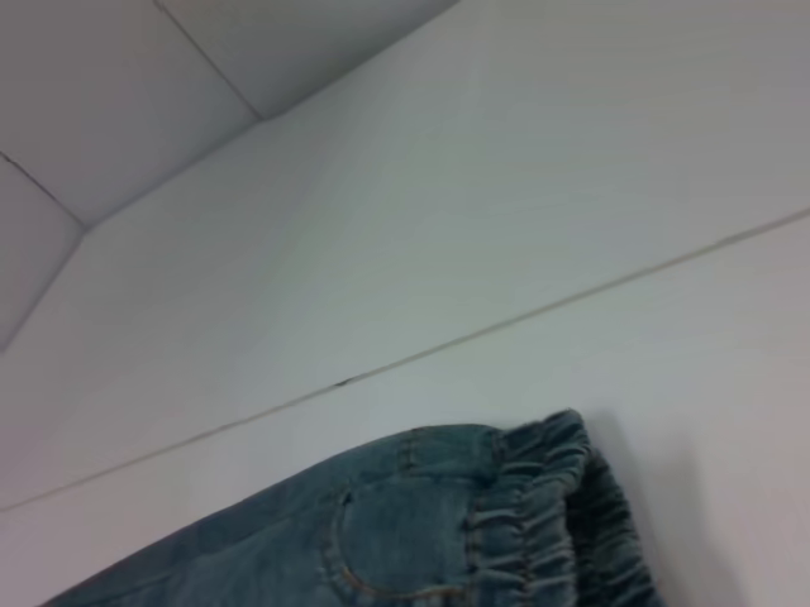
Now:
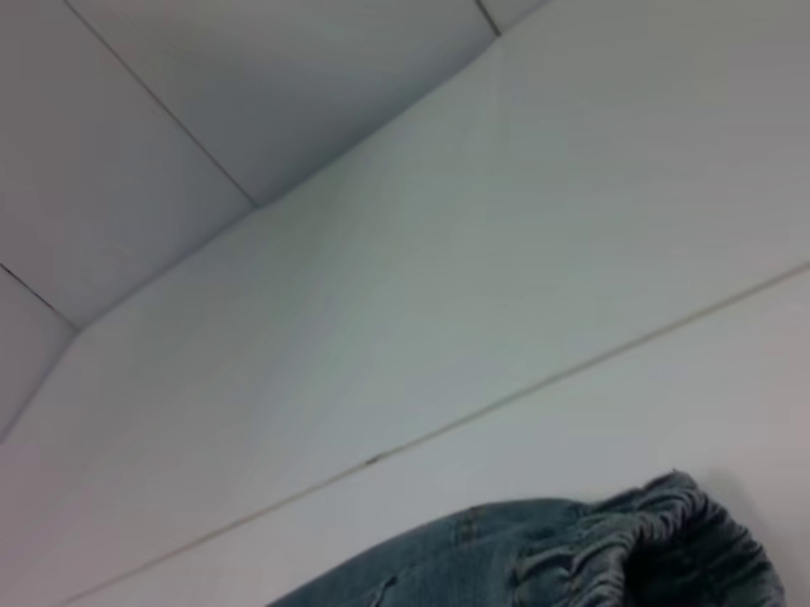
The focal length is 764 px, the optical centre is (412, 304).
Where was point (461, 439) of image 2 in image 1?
[416, 368]
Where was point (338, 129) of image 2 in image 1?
[340, 50]
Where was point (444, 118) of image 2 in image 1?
[441, 50]
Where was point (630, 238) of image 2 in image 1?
[580, 199]
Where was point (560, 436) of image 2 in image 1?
[493, 374]
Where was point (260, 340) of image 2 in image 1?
[255, 258]
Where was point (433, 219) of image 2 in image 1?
[418, 157]
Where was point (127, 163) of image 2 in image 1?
[135, 71]
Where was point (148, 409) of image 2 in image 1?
[152, 312]
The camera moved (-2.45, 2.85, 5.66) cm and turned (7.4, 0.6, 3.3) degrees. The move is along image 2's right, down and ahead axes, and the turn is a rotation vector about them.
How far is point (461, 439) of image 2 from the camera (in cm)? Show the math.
In image 1: (416, 368)
Lens distortion: small
Without the rotation = (416, 368) rotated by (-7.4, -0.6, -3.3) degrees = (415, 469)
Disparity in x = 415 - 461 = -46 px
Pixels from centre = 415 - 412 = 3 px
Depth = (focal length * move right - pixels from centre * move ahead) / disparity = (764 * (-2.45) - 3 * 5.66) / (-46) = (-1871.8 - 16.98) / (-46) = -1888.78 / (-46) = 41.1 cm
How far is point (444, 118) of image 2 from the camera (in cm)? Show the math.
In image 1: (441, 50)
Lens distortion: small
Without the rotation = (441, 50) rotated by (-7.4, -0.6, -3.3) degrees = (421, 155)
Disparity in y = 155 - 118 = 37 px
Pixels from centre = 155 - 304 = -149 px
Depth = (focal length * move down - pixels from centre * move ahead) / disparity = (764 * 2.85 - (-149) * 5.66) / 37 = (2177.4 - (-843.34)) / 37 = 3020.74 / 37 = 81.6 cm
